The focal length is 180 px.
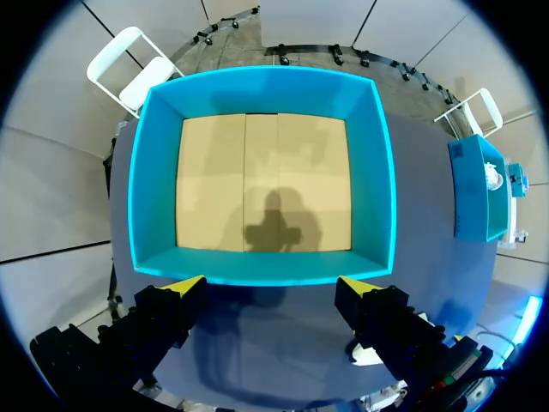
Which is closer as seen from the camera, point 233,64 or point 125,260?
point 125,260

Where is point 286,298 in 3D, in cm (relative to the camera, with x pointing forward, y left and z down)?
(34.4, -2.9, 18.1)

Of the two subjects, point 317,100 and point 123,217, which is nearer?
point 317,100

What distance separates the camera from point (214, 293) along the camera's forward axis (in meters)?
0.342

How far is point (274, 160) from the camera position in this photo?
0.339m

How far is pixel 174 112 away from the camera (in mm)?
291

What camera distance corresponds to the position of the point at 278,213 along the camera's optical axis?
0.339 meters

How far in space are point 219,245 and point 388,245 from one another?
0.293 metres

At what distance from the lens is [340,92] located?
0.806 feet

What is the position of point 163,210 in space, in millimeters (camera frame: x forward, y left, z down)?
(292, 202, 1)

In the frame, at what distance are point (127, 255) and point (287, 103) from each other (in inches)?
20.00

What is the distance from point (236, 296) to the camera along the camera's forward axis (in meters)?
0.343

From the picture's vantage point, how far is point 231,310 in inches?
13.49

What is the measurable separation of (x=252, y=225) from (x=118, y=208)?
35.7cm

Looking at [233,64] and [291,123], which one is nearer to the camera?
[291,123]

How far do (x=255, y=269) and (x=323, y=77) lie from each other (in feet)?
0.991

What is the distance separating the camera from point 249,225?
33.9 cm

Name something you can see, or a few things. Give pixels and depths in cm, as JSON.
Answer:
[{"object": "open blue cardboard shoebox", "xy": [155, 197], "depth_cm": 26.6}]
